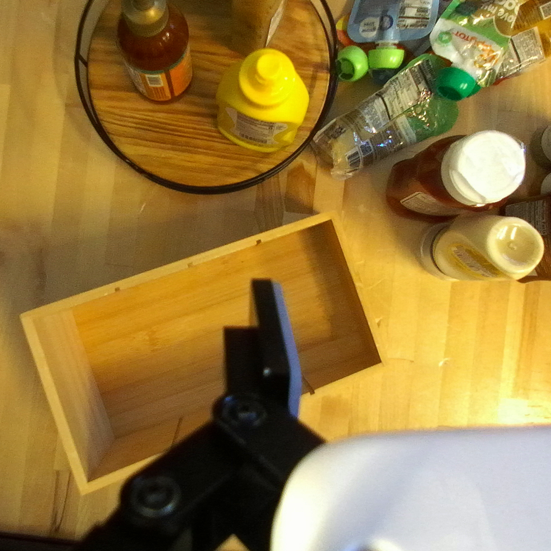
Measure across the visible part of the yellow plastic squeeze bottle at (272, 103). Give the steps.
Real span ≈ 6.8 cm
Edge pixels: (219, 84), (304, 114)
Apparent span = √((304 - 219)² + (114 - 84)²) = 90 px
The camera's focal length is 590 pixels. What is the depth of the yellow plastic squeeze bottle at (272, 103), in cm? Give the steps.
Depth = focal length × real span / apparent span = 590 × 6.8 / 90 = 44.6 cm
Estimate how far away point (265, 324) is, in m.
0.125
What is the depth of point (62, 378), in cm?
46.7
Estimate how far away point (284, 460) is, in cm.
9.4
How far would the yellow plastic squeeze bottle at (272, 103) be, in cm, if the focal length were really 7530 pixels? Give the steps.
Depth = focal length × real span / apparent span = 7530 × 6.8 / 90 = 568.9 cm
